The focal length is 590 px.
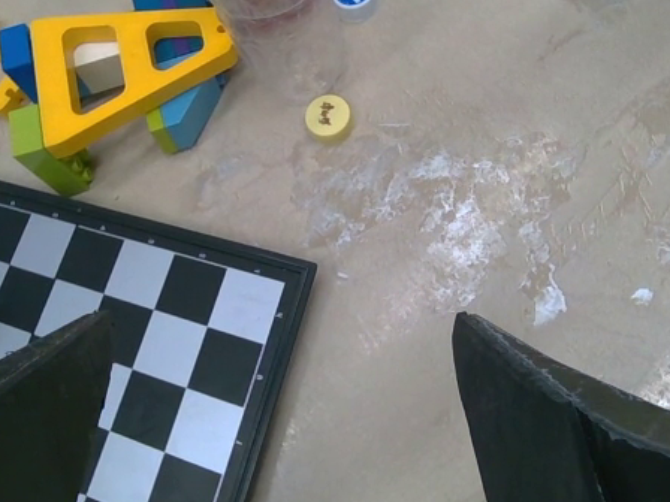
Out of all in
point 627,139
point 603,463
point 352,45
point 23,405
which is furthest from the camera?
point 352,45

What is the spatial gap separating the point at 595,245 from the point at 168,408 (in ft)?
0.829

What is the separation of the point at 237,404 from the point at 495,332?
0.726ft

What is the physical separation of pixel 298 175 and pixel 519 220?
0.445ft

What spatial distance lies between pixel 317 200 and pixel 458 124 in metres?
0.098

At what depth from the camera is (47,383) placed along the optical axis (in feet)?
0.357

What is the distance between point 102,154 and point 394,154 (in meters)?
0.201

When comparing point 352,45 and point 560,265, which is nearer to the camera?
point 560,265

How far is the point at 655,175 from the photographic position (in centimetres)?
33.0

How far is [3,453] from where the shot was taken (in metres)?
0.094

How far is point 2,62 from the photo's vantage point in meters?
0.349

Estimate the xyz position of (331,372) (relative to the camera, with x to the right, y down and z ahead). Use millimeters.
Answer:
(-2, 69, 332)

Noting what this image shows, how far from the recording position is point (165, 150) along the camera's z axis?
14.82 inches

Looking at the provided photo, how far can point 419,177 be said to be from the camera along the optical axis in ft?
1.158

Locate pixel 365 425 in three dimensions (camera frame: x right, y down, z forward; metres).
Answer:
(0.016, 0.095, 0.322)

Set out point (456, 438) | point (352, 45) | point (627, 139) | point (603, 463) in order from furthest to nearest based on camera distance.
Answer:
point (352, 45) > point (627, 139) > point (456, 438) > point (603, 463)

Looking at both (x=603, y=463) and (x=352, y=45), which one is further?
(x=352, y=45)

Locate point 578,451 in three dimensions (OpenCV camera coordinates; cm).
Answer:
(3.3, 2.7, 8.1)

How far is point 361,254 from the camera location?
1.138 ft

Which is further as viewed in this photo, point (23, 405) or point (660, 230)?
point (660, 230)

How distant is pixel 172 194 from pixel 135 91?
71 mm

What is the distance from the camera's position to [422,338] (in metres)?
0.329

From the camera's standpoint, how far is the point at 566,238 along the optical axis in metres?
0.329
